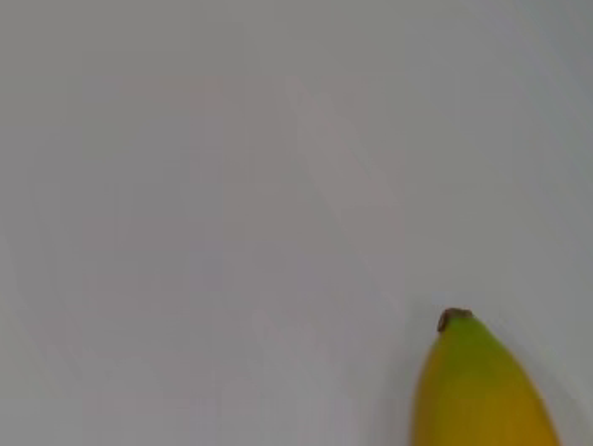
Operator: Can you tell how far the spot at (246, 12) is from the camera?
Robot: Maybe 34 cm.
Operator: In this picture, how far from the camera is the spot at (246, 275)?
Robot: Around 30 cm.
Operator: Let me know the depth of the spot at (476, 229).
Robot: Maybe 30 cm.
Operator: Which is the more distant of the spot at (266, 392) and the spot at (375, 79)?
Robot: Farther: the spot at (375, 79)
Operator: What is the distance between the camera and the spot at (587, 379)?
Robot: 28 cm.
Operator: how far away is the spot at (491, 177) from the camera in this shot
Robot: It's roughly 31 cm from the lens.
